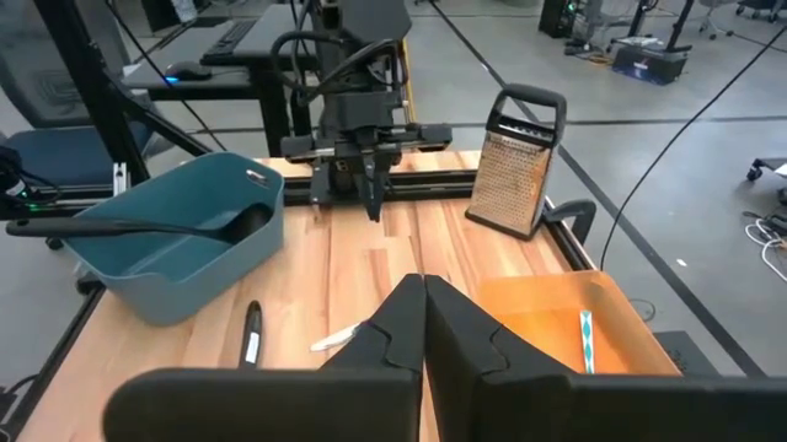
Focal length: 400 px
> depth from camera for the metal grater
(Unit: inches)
roughly 24.4 inches
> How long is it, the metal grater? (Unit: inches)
roughly 9.7 inches
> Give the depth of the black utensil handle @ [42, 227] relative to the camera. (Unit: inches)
roughly 19.2 inches
